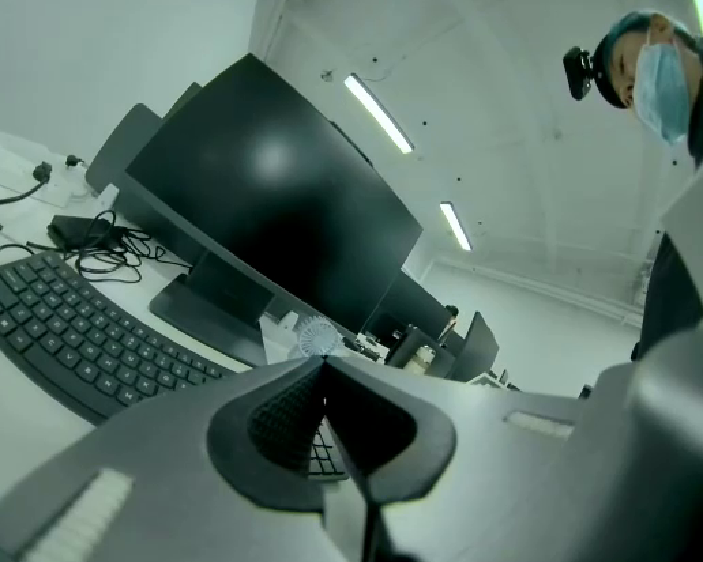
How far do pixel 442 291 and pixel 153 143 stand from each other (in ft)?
16.131

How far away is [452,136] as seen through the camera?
2334mm

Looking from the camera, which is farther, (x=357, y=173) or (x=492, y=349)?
(x=492, y=349)

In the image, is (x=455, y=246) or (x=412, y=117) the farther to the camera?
(x=455, y=246)

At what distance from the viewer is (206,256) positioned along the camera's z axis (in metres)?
0.323

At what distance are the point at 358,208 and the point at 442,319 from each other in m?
1.046

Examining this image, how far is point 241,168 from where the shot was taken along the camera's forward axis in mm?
262

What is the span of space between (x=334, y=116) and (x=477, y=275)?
4.274m

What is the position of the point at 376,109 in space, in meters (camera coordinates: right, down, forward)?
(0.362, -1.995, 1.944)

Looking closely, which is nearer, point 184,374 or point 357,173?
point 184,374

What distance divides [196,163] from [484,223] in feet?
14.266

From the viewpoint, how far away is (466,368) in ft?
2.677

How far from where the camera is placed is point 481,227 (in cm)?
362.7

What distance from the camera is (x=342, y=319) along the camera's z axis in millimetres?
430

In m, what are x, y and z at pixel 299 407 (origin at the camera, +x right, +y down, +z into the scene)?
(-0.022, 0.058, 0.084)

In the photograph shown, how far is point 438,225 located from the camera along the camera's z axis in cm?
432.0

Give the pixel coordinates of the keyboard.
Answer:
[78, 331]

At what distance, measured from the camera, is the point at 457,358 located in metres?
0.751
